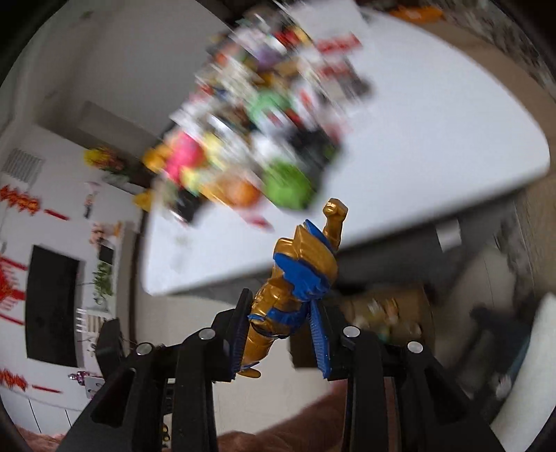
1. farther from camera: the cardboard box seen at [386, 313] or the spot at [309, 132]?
the cardboard box seen at [386, 313]
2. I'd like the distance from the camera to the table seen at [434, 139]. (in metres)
0.166 m
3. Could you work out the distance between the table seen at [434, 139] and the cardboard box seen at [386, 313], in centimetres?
75.9 cm
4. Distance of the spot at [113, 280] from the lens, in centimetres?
192.6 cm
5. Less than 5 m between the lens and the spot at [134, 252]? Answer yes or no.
yes
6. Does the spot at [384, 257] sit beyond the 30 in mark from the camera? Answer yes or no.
no
